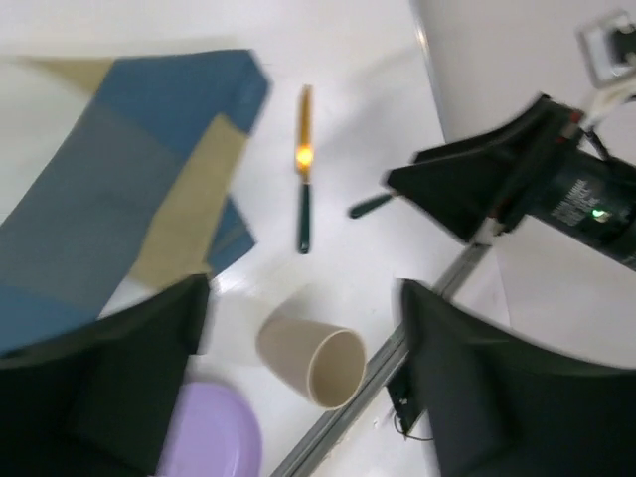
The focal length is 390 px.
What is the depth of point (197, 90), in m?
0.33
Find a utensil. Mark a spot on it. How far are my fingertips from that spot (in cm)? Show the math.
Where the fingertips would meet: at (302, 285), depth: about 14.9 cm
Utensil: at (303, 149), depth: about 45.1 cm
Forward = object depth - fingertip depth = 45.1 - 14.9 = 30.2 cm
Right of the fingertips: about -1.1 cm
Down from the fingertips: about -12.4 cm
Distance = sqrt(forward^2 + right^2 + down^2) = sqrt(30.2^2 + (-1.1)^2 + (-12.4)^2) = 32.7 cm
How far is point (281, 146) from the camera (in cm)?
43.5
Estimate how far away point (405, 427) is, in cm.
61.5
